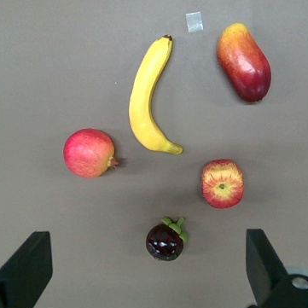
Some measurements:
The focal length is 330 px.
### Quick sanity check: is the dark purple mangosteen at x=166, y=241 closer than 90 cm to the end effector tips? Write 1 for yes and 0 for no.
1

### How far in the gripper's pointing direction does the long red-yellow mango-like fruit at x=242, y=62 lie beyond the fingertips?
32.4 cm

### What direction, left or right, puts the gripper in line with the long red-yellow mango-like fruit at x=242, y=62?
right

